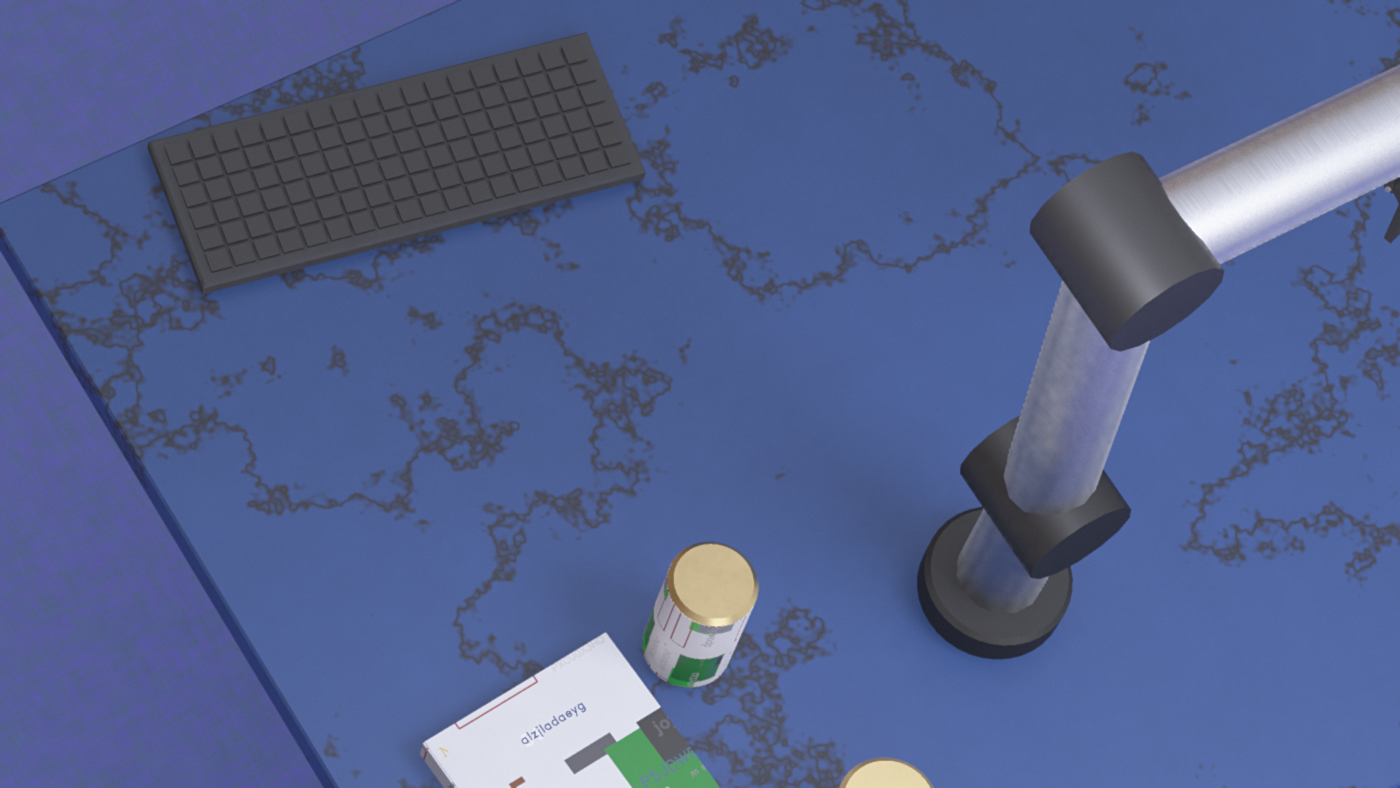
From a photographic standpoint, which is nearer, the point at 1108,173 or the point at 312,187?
the point at 1108,173

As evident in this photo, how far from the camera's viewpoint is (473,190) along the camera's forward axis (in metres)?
3.533

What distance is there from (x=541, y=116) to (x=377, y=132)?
0.129m

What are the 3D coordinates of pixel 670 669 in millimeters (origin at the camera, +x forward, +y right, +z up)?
(3373, -21, -200)

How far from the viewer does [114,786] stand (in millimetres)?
4035

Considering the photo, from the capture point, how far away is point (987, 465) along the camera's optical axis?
3.294 metres

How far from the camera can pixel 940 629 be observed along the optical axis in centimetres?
344.1

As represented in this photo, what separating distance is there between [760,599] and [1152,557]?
1.007 feet

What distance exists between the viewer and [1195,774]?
3437 mm

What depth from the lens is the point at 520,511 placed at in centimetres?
343.9

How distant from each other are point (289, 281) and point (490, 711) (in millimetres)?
382

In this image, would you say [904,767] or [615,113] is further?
[615,113]

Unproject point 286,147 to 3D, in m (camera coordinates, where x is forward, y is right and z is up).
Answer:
(3.522, -0.313, 0.187)

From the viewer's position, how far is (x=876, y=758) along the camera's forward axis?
3.282 m

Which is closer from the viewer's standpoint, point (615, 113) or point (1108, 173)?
point (1108, 173)

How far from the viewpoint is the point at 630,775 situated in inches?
131.35

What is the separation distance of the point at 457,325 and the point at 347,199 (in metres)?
0.128

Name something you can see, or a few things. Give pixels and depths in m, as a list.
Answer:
- keyboard (394, 162): 3.532 m
